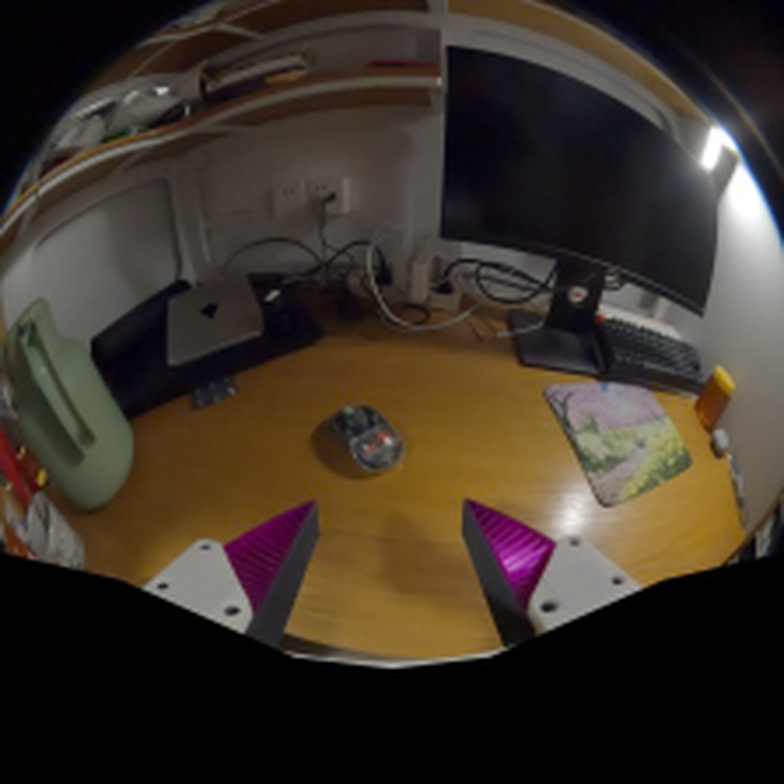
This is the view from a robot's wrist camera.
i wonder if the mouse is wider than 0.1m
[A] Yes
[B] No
B

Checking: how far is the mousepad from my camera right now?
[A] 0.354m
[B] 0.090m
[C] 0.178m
A

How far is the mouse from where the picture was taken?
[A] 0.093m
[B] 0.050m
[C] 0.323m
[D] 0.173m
C

